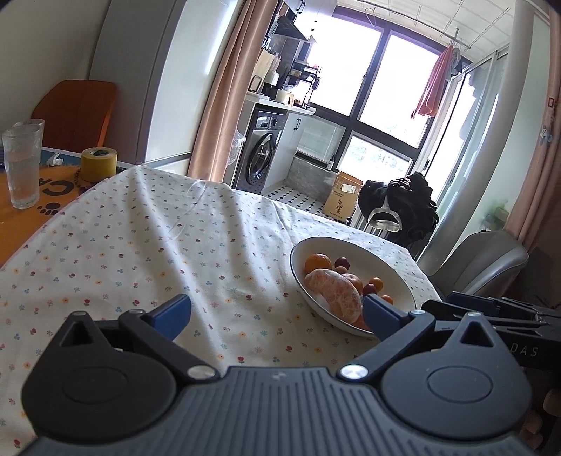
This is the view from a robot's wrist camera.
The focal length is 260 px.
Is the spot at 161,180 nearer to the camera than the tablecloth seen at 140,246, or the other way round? The tablecloth seen at 140,246
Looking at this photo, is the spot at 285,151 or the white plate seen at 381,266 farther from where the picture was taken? The spot at 285,151
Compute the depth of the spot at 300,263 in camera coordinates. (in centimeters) 37.3 centimeters
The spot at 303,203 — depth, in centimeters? 270.7 centimeters
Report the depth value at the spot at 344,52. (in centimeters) 234.4 centimeters
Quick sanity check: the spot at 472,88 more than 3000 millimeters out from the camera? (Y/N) N
